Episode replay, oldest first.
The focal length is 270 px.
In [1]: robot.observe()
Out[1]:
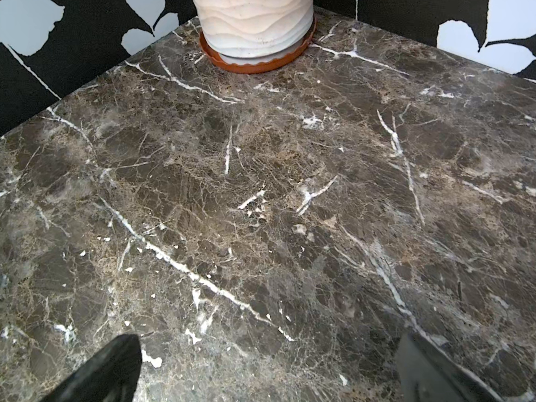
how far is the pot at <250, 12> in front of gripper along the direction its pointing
~37.4 centimeters
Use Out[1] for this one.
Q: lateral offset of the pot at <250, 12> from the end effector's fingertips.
2.4 centimeters left
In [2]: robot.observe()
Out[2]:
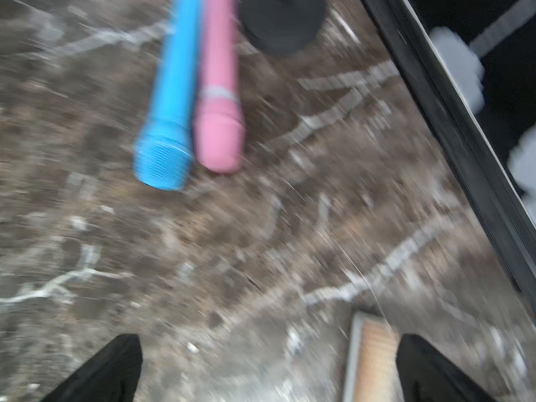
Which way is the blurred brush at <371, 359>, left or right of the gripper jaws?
right
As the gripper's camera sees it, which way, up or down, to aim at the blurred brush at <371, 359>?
down
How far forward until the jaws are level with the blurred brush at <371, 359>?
~10.0 centimeters
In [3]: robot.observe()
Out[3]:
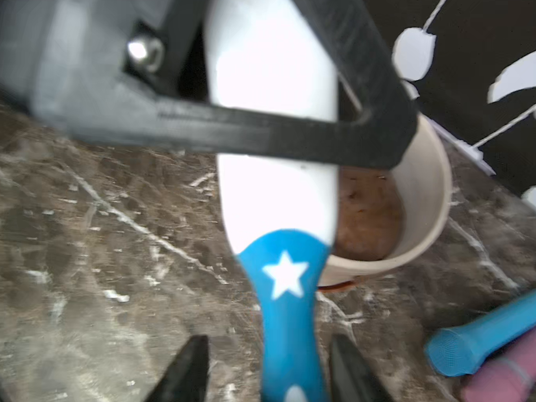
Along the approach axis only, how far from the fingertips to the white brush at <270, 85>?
~1.0 centimeters
